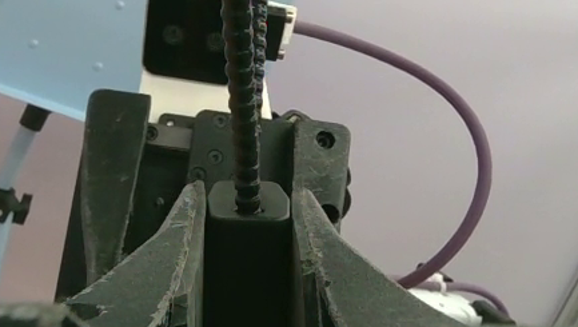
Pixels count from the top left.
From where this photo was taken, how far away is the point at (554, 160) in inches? approx. 33.3 inches
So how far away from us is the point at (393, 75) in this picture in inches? approx. 32.4 inches
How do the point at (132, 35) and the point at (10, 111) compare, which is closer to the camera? the point at (132, 35)
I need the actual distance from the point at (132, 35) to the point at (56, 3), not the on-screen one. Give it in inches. approx. 3.1 inches
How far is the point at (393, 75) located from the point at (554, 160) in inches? approx. 10.4 inches
